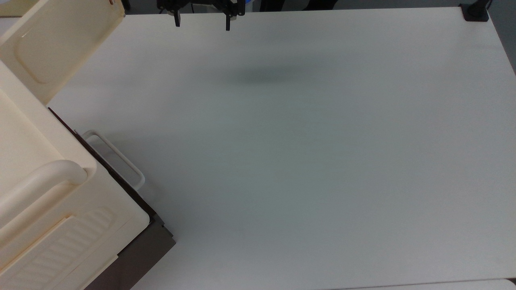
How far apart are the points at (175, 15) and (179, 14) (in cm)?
1.4
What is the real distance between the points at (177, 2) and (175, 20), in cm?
5.1
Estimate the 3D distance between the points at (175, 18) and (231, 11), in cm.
10.4
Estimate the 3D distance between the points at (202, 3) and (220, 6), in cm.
3.2
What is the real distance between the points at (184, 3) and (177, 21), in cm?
5.7
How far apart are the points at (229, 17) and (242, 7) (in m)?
0.04
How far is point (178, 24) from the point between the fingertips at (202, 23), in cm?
4.6
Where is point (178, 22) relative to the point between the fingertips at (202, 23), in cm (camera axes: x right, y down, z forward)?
-4.3, 0.3, -1.8
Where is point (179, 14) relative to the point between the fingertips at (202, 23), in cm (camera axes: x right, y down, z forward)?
-4.0, -1.0, -2.3
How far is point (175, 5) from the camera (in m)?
0.62
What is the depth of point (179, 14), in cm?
65.8
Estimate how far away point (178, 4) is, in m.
0.61
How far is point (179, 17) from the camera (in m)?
0.66
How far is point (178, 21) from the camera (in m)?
0.66
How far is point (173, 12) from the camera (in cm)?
63.7
